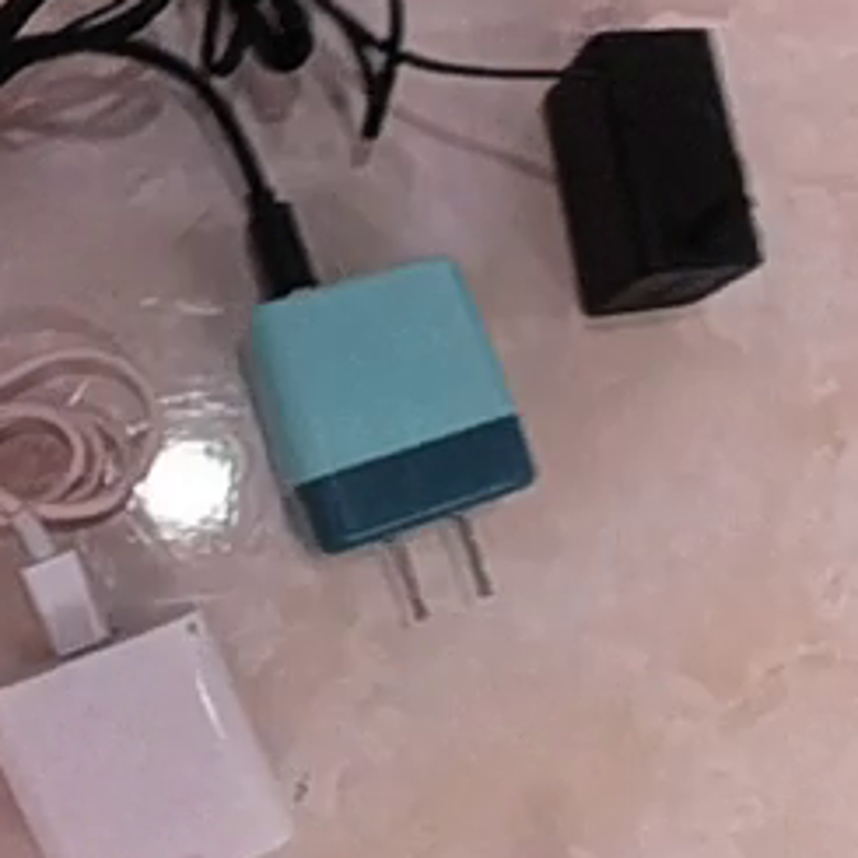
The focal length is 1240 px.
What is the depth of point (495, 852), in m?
0.217
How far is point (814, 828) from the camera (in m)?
0.231
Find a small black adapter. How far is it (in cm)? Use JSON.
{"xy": [653, 194], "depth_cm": 22.5}
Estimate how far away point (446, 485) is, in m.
0.209
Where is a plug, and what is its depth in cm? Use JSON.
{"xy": [372, 372], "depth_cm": 21.2}
